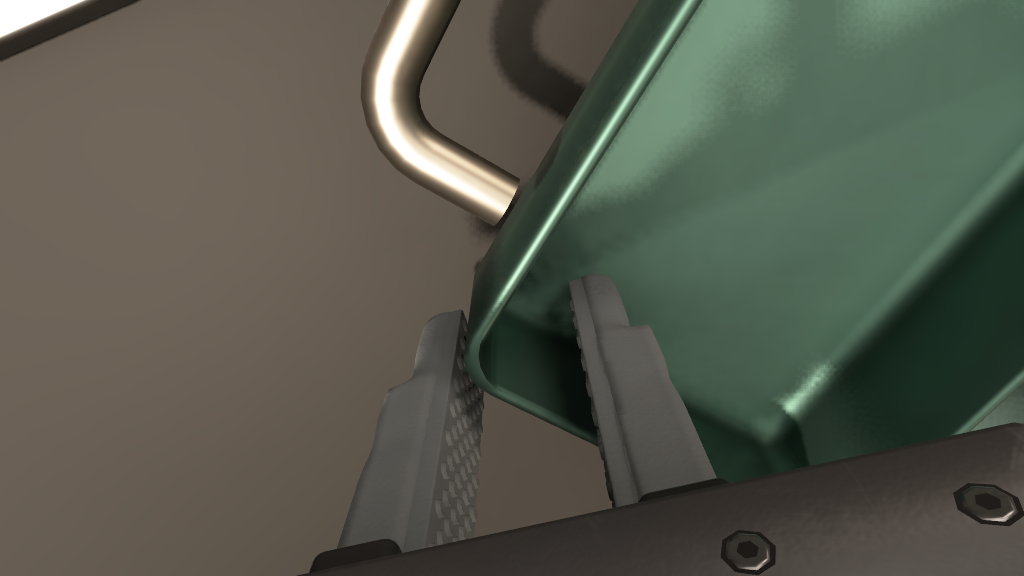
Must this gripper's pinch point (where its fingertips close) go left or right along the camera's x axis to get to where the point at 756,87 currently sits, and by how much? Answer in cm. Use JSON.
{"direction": "right", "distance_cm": 5.0}

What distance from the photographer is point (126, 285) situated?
17.5 centimetres

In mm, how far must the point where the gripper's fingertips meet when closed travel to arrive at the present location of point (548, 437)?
62

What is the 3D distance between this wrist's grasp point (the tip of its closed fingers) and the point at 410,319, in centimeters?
4.4

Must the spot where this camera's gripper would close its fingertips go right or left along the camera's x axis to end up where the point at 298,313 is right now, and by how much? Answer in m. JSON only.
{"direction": "left", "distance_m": 0.067}

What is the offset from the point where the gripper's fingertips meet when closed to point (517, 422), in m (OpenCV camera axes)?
(-0.002, 0.034, 0.044)

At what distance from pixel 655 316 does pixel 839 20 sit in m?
0.076

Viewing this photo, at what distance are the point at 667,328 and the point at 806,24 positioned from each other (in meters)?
0.075

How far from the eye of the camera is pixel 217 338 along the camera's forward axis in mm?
183

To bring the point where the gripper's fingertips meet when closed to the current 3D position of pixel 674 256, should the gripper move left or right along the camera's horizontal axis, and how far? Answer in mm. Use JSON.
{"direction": "right", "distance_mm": 36}

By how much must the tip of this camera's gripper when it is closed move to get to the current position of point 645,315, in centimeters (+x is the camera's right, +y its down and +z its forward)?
(3.1, -0.3, 0.0)

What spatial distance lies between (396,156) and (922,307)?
0.129 metres

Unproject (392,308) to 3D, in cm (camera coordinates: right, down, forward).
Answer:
(-3.6, 0.6, 17.9)

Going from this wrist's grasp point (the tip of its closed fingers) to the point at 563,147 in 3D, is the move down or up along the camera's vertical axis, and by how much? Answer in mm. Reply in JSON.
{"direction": "up", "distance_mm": 38}

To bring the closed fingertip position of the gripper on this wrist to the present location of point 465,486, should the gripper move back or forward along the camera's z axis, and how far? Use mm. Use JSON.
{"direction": "back", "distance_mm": 41}

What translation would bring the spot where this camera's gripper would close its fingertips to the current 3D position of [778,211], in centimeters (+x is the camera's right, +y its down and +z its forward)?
(6.0, -2.8, -1.1)

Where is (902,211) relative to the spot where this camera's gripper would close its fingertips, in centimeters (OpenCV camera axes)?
(8.9, -2.8, -1.1)

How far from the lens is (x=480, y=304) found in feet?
0.388

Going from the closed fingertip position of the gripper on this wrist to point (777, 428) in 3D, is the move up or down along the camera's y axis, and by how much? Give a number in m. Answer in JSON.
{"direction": "down", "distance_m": 0.029}

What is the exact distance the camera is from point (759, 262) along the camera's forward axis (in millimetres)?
147
